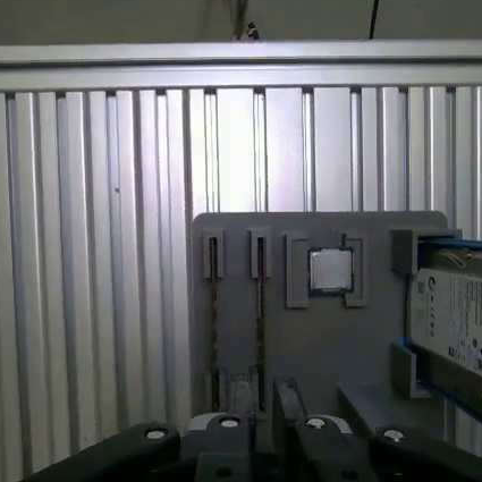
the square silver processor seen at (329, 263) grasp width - 3 cm.
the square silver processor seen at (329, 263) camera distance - 35 cm.
